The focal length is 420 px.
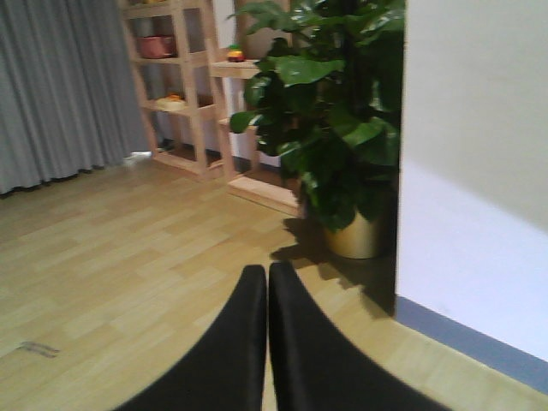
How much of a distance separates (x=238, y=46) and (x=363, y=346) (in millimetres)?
1751

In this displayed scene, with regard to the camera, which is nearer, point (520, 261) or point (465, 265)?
point (520, 261)

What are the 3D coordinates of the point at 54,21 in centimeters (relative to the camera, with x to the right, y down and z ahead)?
(-142.1, -111.1, 288.5)

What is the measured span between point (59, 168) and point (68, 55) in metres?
0.80

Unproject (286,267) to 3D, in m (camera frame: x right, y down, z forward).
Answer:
(0.006, 0.022, 0.113)

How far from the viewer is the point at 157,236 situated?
2225mm

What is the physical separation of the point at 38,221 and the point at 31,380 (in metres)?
1.34

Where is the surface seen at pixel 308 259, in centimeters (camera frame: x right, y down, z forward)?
(19.6, 32.7, 192.5)

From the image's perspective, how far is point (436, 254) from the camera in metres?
1.30

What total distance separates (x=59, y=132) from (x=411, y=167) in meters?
2.61

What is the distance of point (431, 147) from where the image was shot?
1.20 metres

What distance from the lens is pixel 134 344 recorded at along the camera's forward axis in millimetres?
1495

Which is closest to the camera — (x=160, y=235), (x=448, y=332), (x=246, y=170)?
(x=448, y=332)

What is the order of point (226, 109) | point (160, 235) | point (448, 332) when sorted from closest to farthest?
point (448, 332) → point (160, 235) → point (226, 109)

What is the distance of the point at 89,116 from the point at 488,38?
2838 millimetres

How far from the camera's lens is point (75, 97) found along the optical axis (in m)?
3.07

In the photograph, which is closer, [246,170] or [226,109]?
[226,109]

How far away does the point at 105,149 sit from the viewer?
330.4 centimetres

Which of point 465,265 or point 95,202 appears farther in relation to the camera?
point 95,202

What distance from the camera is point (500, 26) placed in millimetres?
975

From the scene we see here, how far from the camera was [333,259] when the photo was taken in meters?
1.91

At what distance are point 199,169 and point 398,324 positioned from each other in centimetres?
178.8

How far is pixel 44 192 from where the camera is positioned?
2.94 meters
